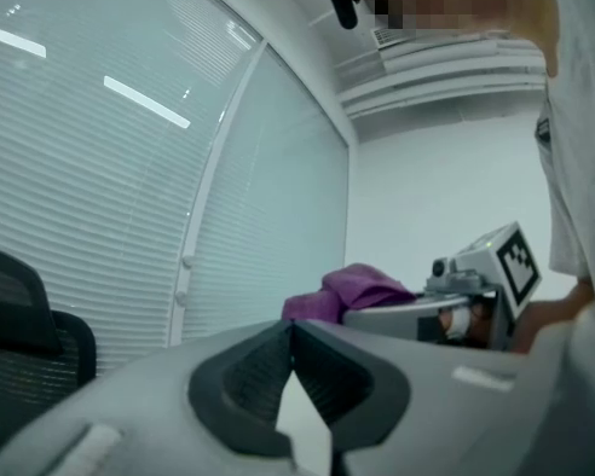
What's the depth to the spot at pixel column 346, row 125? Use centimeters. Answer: Around 148.1 centimeters.
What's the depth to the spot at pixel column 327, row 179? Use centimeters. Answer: Around 116.8 centimeters.
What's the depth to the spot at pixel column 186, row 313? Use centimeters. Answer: Around 47.6 centimeters.
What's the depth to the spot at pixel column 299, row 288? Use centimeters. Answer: Around 91.5 centimeters.
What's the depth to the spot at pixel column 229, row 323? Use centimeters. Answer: Around 59.3 centimeters.
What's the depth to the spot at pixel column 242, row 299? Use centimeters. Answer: Around 64.4 centimeters.
